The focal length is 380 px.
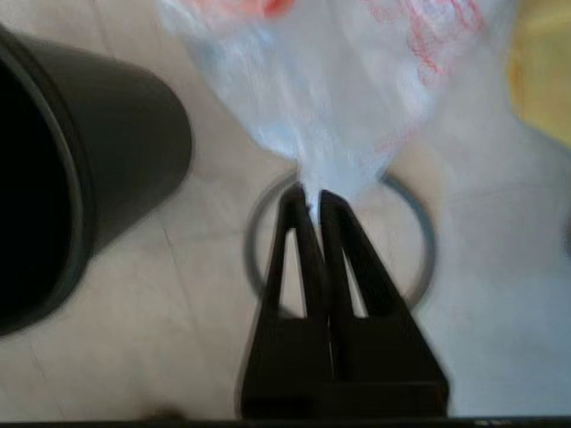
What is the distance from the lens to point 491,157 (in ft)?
1.490

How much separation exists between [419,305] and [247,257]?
0.812 ft

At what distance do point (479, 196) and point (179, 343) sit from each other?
483 mm

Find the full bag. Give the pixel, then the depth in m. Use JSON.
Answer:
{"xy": [332, 89], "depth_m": 0.346}

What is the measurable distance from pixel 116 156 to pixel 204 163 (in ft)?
0.699

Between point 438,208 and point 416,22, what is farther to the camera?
point 438,208

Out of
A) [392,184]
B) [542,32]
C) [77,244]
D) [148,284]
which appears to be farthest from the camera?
[148,284]

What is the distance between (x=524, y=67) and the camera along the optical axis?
0.378 m

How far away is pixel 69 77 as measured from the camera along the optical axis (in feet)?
0.874

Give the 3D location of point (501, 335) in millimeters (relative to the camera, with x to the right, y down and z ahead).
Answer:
(300, 169, 526)

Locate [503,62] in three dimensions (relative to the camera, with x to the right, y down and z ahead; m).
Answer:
(0.240, -0.167, 0.418)

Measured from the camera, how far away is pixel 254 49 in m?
0.374

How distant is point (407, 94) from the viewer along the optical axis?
0.365m

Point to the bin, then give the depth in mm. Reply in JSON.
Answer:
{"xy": [22, 178], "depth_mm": 451}

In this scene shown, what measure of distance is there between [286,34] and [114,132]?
0.180 metres

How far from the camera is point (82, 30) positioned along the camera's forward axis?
47.0 cm

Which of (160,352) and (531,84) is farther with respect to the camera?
(160,352)

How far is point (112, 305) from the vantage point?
0.592m

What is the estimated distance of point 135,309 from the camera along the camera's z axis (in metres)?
0.589
